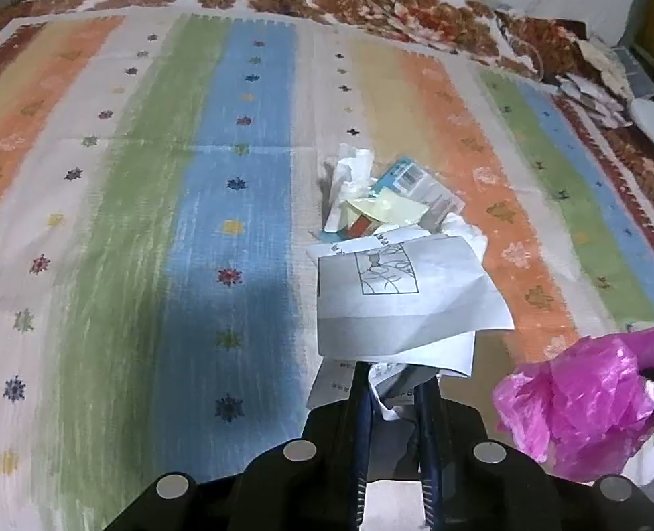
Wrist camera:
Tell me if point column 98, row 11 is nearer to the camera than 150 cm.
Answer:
yep
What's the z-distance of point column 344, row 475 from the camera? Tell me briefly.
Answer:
From the lens, point column 344, row 475 is about 7.1 cm away.
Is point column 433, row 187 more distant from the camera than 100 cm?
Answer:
nope
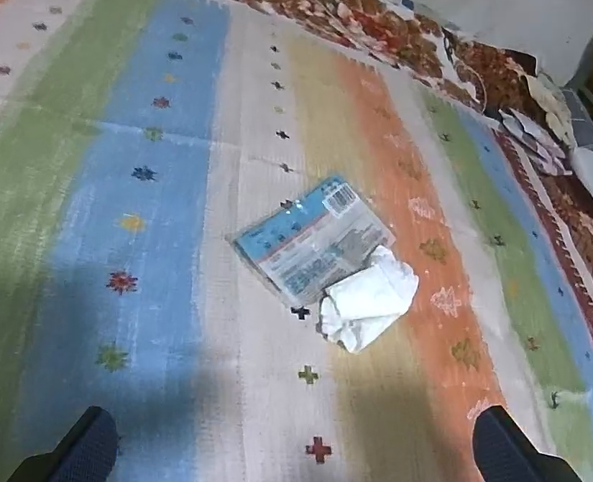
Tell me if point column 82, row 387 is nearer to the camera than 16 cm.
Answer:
nope
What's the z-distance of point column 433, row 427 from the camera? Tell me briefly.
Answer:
From the lens, point column 433, row 427 is about 34.1 cm away.
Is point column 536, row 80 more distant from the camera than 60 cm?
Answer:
yep
